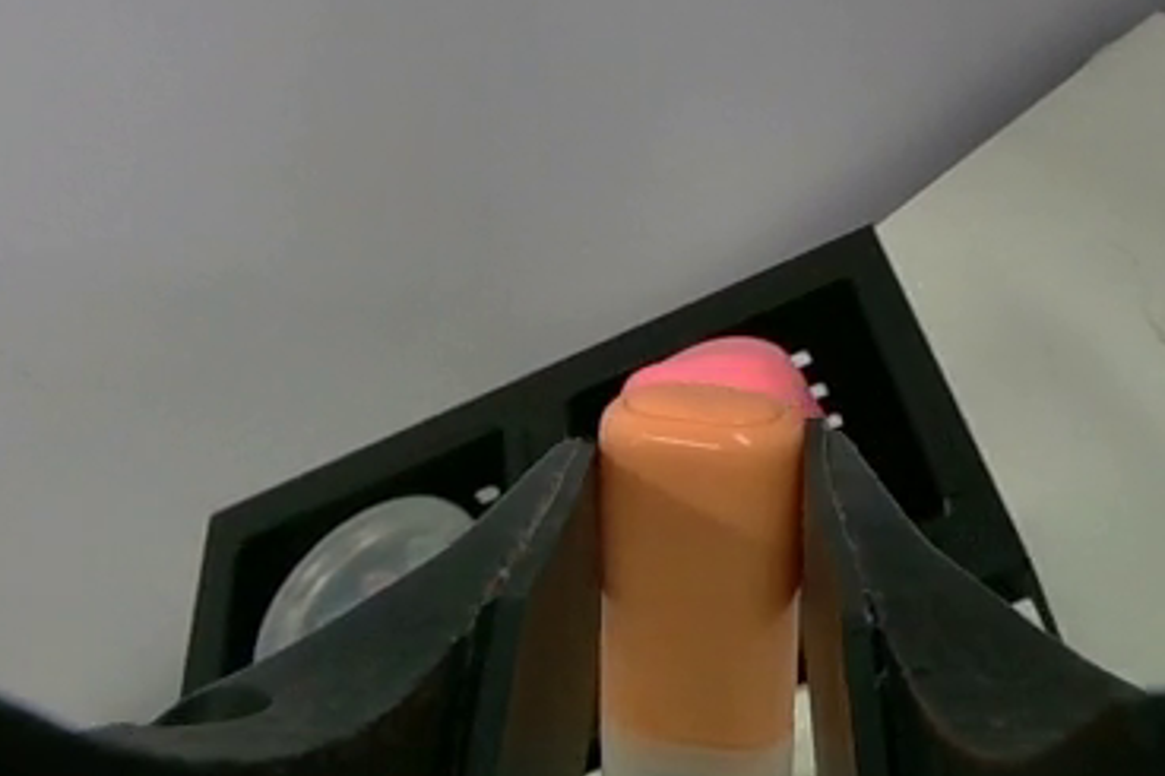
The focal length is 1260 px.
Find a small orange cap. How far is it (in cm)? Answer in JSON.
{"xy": [701, 464], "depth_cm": 13.1}
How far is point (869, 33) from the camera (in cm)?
49.1
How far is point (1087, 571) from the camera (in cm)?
36.9
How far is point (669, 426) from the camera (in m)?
0.133
